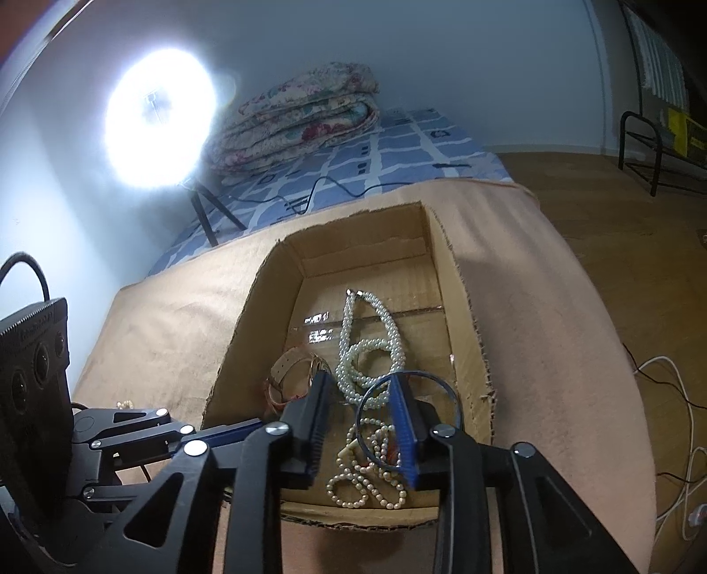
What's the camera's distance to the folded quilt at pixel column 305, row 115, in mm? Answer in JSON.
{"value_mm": 789}
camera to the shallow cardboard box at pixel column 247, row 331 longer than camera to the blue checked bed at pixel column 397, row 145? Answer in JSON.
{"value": false}
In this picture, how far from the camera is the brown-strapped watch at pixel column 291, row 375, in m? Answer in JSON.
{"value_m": 0.232}
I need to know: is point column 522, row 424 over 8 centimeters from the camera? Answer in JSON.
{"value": true}
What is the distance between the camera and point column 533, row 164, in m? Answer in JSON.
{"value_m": 1.032}
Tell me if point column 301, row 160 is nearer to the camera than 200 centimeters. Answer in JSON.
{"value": true}
